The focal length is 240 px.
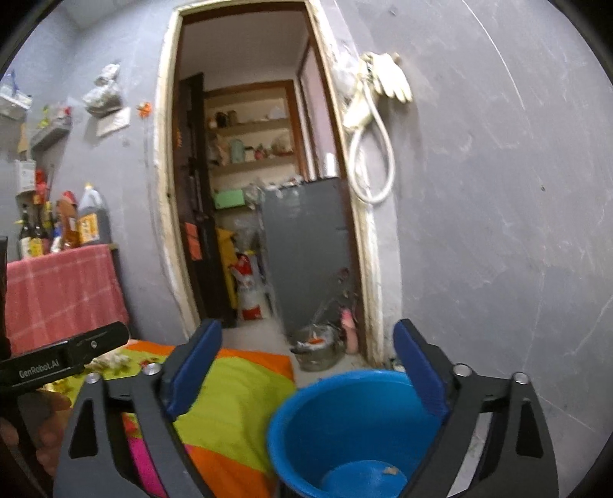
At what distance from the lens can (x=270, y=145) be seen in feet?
6.547

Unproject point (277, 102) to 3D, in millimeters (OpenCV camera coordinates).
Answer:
(-264, -1511, 1964)

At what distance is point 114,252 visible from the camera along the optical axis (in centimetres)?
67.0

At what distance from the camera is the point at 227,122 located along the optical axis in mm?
1850

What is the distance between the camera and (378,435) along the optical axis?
36.1 cm

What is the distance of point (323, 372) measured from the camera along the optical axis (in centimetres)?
98.2

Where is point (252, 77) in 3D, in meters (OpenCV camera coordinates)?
(-0.494, -1.700, 1.746)

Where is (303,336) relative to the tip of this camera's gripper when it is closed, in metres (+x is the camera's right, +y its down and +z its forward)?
(-0.005, 0.363, 0.983)

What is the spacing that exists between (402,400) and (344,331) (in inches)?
30.19

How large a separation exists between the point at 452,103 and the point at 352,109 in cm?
34.7

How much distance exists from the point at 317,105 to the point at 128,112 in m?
1.312

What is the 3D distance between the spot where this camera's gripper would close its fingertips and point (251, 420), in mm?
228

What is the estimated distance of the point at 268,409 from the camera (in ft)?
0.958

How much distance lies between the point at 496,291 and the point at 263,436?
1.842ft

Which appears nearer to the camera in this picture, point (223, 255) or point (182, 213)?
point (182, 213)

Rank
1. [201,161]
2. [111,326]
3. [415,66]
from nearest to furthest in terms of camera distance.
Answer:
[111,326] → [415,66] → [201,161]

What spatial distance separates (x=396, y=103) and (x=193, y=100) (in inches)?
60.11

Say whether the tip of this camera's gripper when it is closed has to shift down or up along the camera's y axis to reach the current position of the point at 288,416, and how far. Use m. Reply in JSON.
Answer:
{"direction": "down", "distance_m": 0.209}

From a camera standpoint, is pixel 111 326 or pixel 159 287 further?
pixel 159 287

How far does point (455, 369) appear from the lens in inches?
2.68

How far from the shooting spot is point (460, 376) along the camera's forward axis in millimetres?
63

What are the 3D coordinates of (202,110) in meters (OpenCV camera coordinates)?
(-0.765, -1.090, 1.413)

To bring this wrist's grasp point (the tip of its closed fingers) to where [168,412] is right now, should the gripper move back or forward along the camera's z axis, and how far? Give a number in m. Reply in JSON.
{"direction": "back", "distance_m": 0.075}

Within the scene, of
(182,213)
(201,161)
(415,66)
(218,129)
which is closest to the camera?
(415,66)

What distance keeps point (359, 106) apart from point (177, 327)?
1.012 m

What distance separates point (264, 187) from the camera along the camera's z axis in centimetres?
193.3
